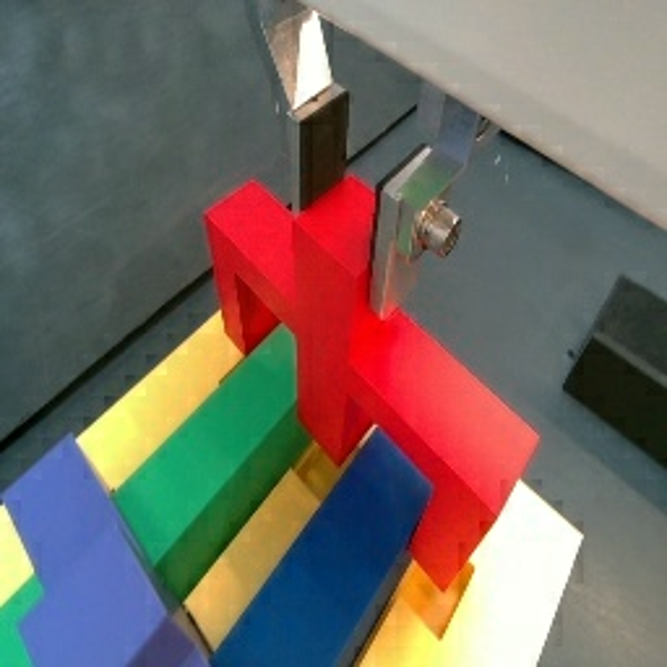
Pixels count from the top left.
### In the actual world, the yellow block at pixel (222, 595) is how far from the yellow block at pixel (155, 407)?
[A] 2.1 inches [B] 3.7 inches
B

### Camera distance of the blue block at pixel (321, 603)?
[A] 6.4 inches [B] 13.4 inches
A

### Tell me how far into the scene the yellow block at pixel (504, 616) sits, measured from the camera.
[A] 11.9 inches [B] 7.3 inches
B

